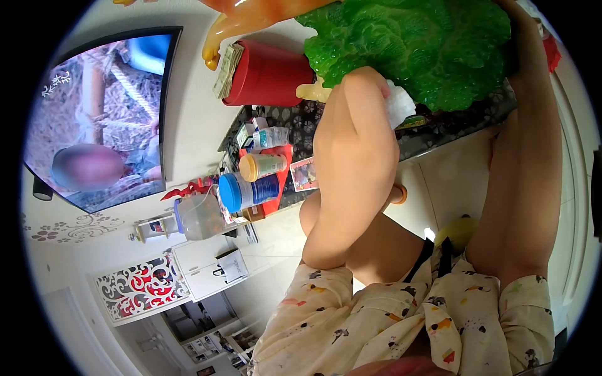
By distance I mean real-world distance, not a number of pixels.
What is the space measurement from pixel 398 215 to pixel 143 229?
263.4 cm

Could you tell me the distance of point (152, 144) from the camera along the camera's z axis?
0.49 m

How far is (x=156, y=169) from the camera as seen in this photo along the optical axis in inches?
26.05

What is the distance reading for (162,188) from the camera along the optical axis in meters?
0.88

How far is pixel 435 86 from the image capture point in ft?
0.39

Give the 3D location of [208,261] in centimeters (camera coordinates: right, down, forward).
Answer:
(-132.7, 80.7, 203.2)

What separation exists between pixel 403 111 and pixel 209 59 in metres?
0.18

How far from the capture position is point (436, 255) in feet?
1.32

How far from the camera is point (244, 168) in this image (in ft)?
1.69

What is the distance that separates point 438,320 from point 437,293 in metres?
0.07

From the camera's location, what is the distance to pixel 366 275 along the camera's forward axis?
15.76 inches

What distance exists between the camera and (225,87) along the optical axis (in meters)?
0.37

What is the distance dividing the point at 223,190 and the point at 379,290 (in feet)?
1.74

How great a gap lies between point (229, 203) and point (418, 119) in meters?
0.54

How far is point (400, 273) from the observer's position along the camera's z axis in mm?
395

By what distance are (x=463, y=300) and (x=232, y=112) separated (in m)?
0.88

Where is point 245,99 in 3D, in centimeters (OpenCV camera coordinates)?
(-15.7, -21.7, 37.4)

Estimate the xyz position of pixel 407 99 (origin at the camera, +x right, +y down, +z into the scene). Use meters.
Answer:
(0.066, -0.069, 0.114)
